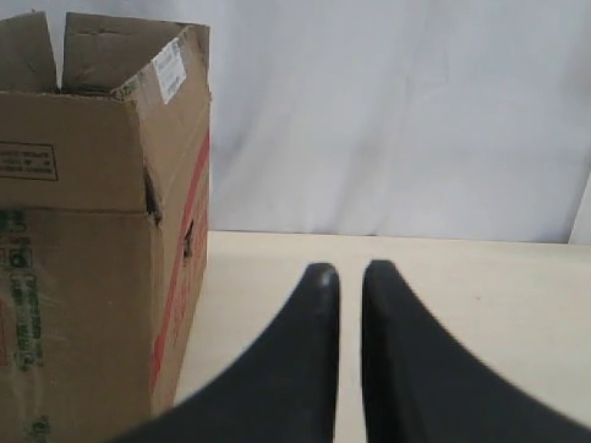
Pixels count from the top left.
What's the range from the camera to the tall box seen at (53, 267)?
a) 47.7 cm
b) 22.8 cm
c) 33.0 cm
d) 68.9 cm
c

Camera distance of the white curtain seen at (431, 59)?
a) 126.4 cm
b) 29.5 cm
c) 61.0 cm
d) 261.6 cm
c

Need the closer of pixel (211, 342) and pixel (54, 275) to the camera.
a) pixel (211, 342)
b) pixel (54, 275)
b

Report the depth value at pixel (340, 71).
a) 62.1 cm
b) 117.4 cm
a

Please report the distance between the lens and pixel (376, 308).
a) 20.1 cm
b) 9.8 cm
b

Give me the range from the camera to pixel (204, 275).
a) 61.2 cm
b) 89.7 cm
a

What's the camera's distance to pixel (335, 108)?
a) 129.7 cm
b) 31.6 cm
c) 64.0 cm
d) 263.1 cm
c

